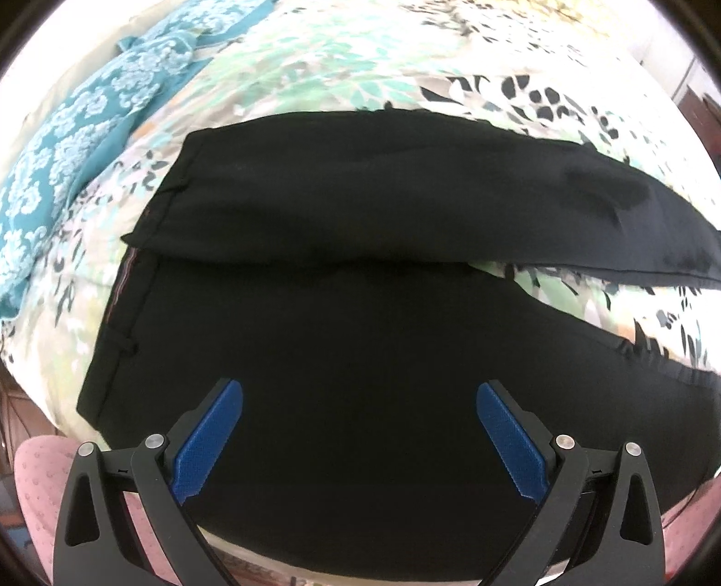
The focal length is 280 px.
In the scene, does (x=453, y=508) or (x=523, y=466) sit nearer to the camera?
(x=523, y=466)

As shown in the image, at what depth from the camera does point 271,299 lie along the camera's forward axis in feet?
0.60

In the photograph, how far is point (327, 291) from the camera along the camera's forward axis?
0.597 feet

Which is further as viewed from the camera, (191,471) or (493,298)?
(493,298)

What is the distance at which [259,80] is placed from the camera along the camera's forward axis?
312 millimetres

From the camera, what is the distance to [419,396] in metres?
0.16

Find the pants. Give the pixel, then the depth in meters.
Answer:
(342,289), 0.181 meters

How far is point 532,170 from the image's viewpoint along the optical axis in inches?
7.80

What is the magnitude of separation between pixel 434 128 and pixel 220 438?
27.7 centimetres

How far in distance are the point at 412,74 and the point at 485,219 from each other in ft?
0.86

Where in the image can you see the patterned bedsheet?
(315, 55)

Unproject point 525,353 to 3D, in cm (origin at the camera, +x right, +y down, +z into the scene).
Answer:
(10.8, 3.9, 16.0)

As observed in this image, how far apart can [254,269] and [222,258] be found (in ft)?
0.09

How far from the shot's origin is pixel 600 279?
0.604ft

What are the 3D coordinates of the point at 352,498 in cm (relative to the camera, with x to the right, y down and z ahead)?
(-0.4, 12.5, 14.0)

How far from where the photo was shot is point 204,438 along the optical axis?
71mm

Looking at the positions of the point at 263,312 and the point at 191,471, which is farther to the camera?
the point at 263,312

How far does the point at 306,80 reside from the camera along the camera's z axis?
30.0 centimetres

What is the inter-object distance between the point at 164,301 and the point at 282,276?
11.0 cm
